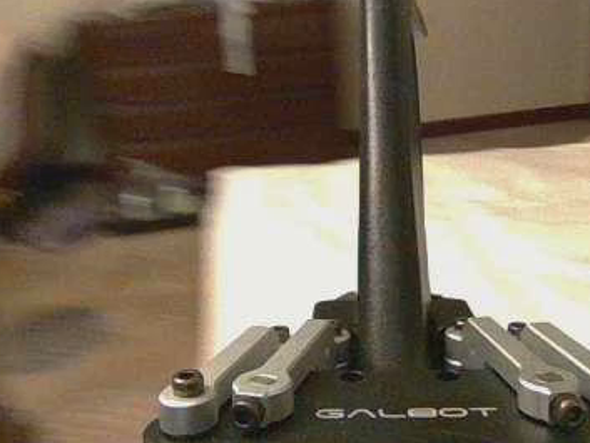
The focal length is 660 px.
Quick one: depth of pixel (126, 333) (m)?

Maybe 2.251 m.

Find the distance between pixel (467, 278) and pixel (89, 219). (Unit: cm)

~226.2 cm

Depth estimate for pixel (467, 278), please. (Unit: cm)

About 113.6 cm.

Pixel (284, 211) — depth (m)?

Approximately 1.452 m.

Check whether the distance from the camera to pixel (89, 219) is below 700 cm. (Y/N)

Y

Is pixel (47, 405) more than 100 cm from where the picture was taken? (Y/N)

Y

